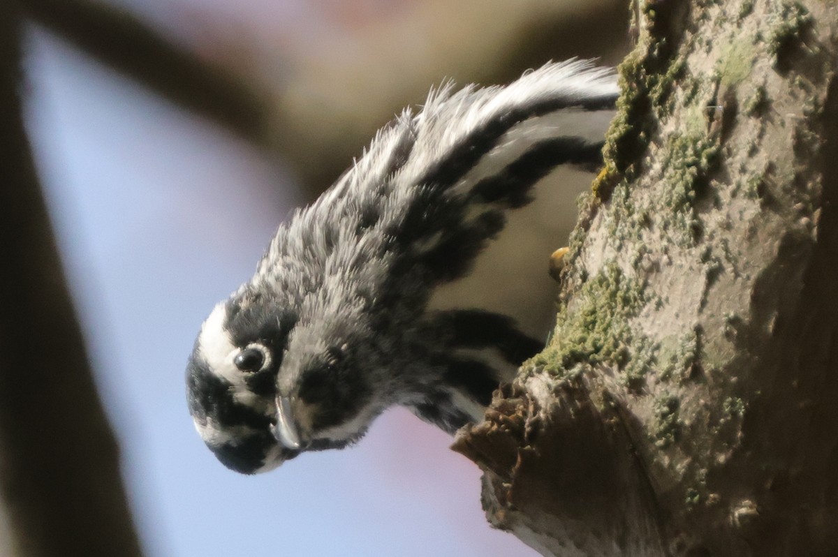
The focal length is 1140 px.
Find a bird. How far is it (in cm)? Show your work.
Position in the image: (390, 273)
Endpoints: (219, 458), (588, 63)
Size in pixels = sqrt((588 - 219)^2 + (458 - 63)^2) = 541 px
Actual size: about 7.8 cm
Depth = focal length * actual size / size in pixels = 1140 * 7.8 / 541 = 16.4 cm
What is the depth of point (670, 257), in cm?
12.4
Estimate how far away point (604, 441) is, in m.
0.122
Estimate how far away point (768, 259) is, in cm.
11.7
